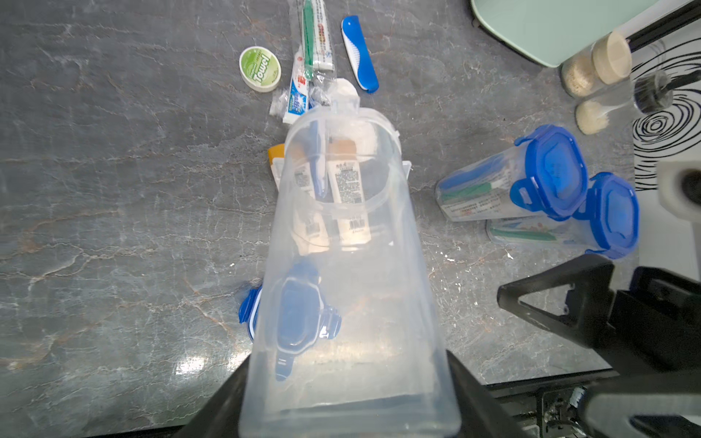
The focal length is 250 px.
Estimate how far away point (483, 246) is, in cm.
39.4
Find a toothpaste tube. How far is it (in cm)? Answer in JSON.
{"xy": [298, 102], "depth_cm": 27.9}
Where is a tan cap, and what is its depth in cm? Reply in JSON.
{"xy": [612, 57], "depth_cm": 43.3}
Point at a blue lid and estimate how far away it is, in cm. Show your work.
Pixel: (551, 190)
Opposite edges: (546, 214), (554, 125)
Size in the image = √((554 − 546)² + (214 − 125)²) = 89 px
Actual size ≈ 8.4 cm
Depth = focal length × actual size ÷ size in the image = 250 × 8.4 ÷ 89 = 23.6 cm
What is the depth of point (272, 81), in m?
0.29
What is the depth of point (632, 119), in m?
0.45
